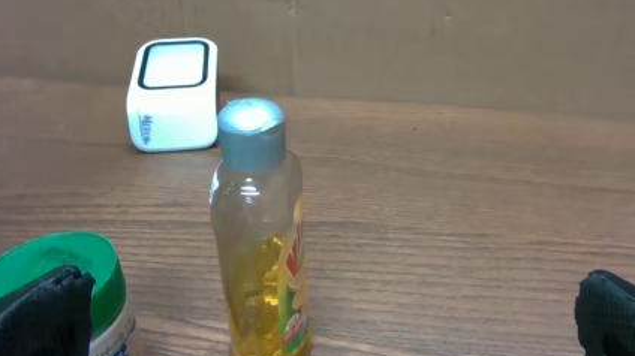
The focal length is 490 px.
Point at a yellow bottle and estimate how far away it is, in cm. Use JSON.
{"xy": [258, 180], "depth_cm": 22.5}
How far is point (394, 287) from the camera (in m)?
0.343
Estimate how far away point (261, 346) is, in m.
0.258
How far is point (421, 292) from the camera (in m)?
0.340
